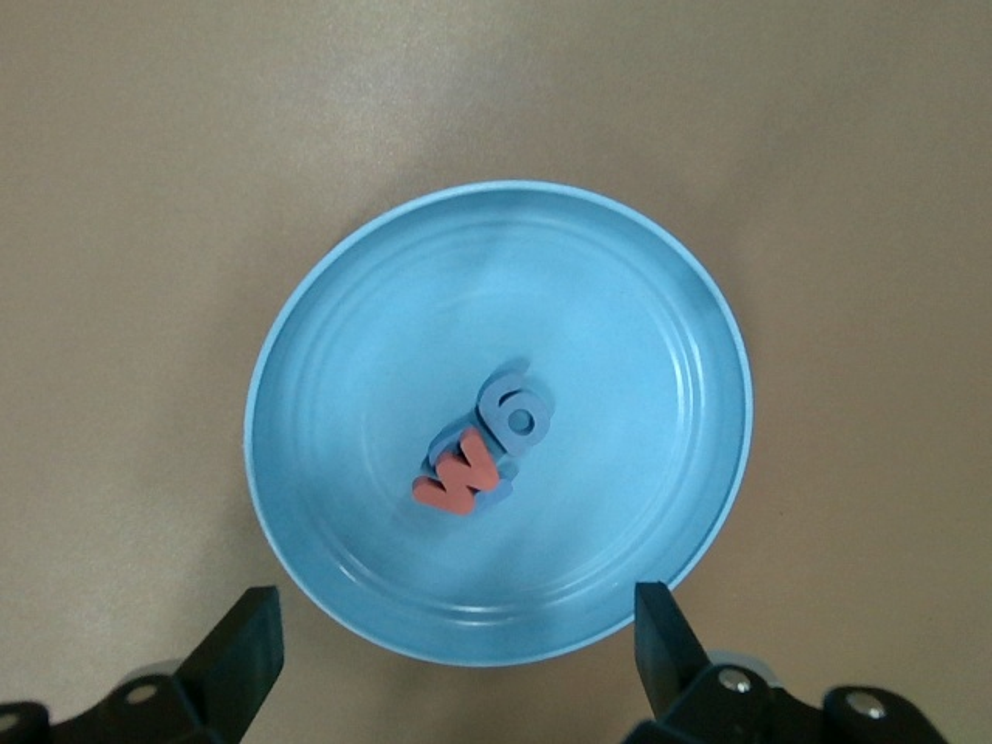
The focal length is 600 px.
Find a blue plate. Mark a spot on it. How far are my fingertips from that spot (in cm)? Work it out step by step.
Where the fingertips would meet: pixel (459, 593), depth ≈ 16.4 cm
Blue plate: pixel (476, 278), depth ≈ 23.2 cm
Ahead = object depth − fingertip depth = 23.2 − 16.4 = 6.8 cm
Right of the fingertips ≈ 0.2 cm
Down from the fingertips ≈ -9.7 cm
Straight-line distance = √(ahead² + right² + down²) = √(6.8² + 0.2² + (-9.7)²) = 11.8 cm
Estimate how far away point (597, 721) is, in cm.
30.4
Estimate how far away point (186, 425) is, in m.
0.23
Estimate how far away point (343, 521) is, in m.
0.25
